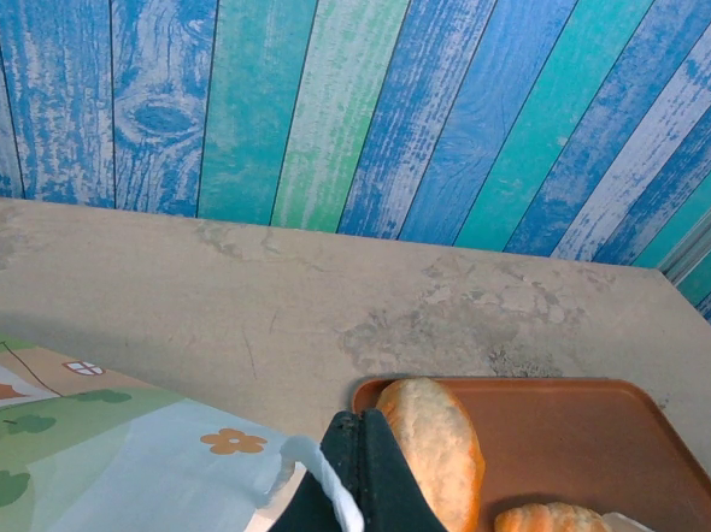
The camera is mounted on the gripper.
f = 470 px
Q1. i need the depth for the oblong roll at 432,445
In centimetres, please. No need to be exact.
A1. roughly 36 cm

Q2. The surface at 533,374 vs the croissant at 558,531, which is nearer the lens?
A2. the croissant at 558,531

Q3. checking depth order, the surface at 634,217 or the surface at 429,6 nearer the camera?
A3. the surface at 429,6

Q4. How much farther off is the surface at 211,118 than the surface at 422,391? In centimetres, please. No need to be exact.
A4. roughly 12 cm

Q5. For this image, determine the depth of the surface at 419,129. In centimetres, please. No need to be exact.
A5. roughly 59 cm

Q6. How much distance separates the camera from the surface at 295,148? In centimetres, please. No need to be exact.
A6. roughly 57 cm

Q7. Measure the straight-line distance from the oblong roll at 432,445 to the croissant at 558,531. In centimetres, please. No need to be exact.
A7. roughly 12 cm

